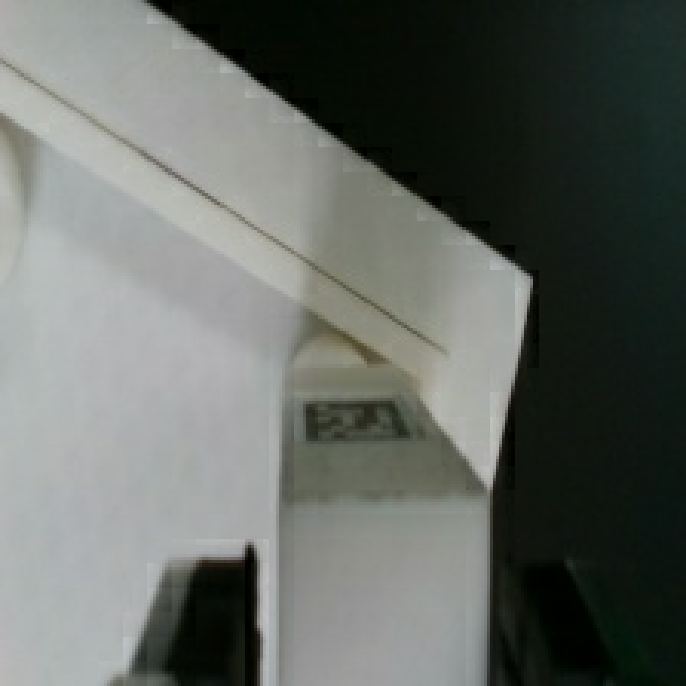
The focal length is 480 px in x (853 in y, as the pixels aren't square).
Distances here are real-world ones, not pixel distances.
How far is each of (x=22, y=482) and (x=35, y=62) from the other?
0.239 feet

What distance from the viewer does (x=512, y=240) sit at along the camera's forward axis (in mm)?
168

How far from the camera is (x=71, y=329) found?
14.8 centimetres

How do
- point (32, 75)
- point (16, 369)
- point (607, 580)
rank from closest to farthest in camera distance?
point (32, 75) → point (16, 369) → point (607, 580)

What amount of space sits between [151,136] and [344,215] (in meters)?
0.051

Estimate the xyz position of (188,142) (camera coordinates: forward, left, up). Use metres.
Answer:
(0.126, 0.041, 0.029)

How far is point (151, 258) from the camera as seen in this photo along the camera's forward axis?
15.0cm

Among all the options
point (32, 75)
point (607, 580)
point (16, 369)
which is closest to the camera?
point (32, 75)

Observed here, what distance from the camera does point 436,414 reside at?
0.455 feet

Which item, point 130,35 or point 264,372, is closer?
point 130,35

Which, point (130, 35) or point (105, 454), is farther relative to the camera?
point (105, 454)

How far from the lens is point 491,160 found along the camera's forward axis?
0.165 metres

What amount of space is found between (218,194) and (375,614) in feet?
0.259

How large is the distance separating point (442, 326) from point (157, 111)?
0.083 metres

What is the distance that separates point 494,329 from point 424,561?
0.074 m

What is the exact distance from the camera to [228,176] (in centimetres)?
12.8

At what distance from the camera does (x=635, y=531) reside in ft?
0.593

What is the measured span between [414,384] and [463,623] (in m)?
0.062

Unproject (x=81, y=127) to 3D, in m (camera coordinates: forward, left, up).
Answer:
(0.123, 0.068, 0.030)

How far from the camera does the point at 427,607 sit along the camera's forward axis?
0.253ft

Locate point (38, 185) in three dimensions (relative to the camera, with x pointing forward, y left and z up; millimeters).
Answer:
(144, 92, 26)

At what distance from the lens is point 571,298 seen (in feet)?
0.565

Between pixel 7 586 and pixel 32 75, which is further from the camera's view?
pixel 7 586
